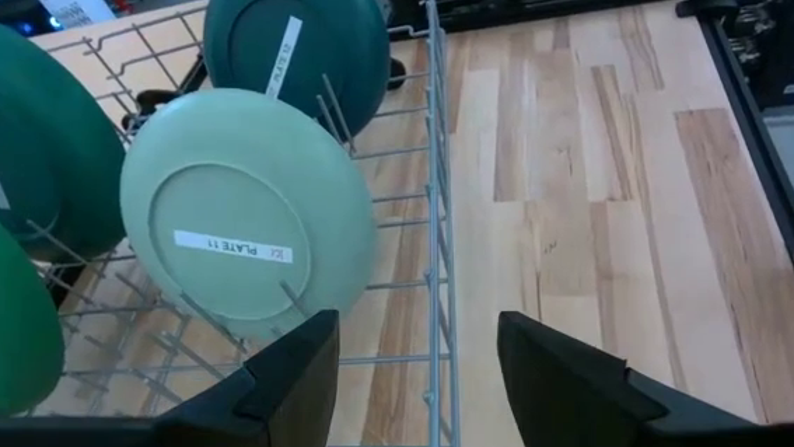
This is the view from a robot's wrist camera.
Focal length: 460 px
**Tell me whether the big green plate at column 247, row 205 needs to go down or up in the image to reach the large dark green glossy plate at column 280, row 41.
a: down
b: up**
b

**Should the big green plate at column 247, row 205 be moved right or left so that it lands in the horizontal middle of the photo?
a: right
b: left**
a

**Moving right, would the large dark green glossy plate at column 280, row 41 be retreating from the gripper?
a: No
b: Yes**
a

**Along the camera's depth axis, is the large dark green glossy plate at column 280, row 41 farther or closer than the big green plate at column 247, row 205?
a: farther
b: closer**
a

